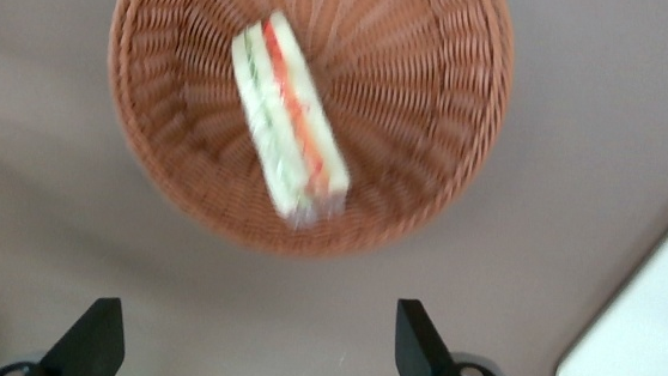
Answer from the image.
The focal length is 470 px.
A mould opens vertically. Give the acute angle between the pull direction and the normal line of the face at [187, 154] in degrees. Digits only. 62
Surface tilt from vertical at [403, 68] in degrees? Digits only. 88
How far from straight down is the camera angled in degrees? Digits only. 26
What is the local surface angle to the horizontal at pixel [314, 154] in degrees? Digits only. 48
